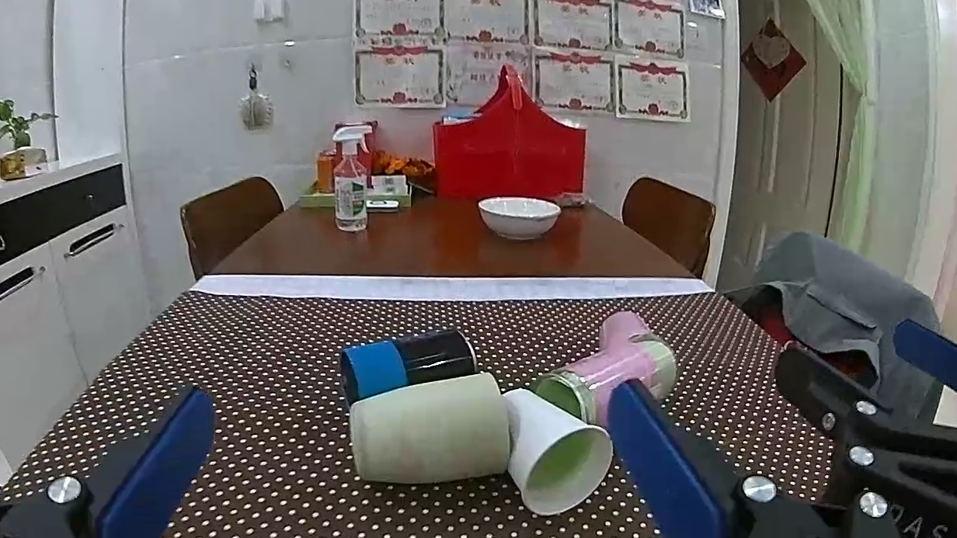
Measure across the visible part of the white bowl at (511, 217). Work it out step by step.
Physical span ≈ 14.7 cm
Opposite edges: (482, 218), (557, 218)
Apparent span = 557 - 482 = 75 px
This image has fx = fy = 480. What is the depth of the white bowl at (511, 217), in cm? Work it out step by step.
Depth = focal length × physical span / apparent span = 480 × 14.7 / 75 = 94.1 cm
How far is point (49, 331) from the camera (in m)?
1.067
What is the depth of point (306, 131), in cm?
144.0
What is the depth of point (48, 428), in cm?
102.0
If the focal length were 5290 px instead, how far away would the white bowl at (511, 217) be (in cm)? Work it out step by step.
Depth = focal length × physical span / apparent span = 5290 × 14.7 / 75 = 1036.8 cm
